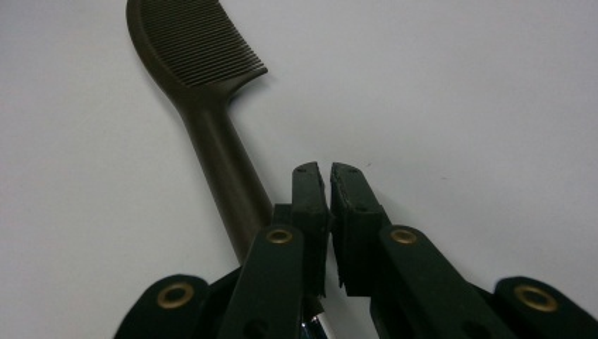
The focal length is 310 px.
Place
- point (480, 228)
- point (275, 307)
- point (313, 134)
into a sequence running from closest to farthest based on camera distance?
point (275, 307), point (480, 228), point (313, 134)

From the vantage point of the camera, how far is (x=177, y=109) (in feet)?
0.465

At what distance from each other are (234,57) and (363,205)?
111 mm

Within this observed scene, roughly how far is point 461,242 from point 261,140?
90 mm

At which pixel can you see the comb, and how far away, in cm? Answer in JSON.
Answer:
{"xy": [212, 120], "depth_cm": 13.2}

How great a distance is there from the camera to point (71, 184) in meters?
0.135

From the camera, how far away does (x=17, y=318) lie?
114 mm

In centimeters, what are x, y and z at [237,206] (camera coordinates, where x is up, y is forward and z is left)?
(-1.1, 9.3, 1.8)

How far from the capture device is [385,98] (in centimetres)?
14.1

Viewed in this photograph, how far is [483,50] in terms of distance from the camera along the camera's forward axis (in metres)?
0.149

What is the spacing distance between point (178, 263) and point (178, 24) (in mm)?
124

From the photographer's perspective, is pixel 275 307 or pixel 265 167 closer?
pixel 275 307

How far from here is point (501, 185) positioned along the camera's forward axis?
0.121 metres

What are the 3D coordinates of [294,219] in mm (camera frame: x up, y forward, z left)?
(-12, 75, 1)

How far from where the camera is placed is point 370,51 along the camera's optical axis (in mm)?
153

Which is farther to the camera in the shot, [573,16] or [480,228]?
[573,16]

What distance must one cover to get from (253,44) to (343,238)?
12.3cm

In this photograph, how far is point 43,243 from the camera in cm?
12.5
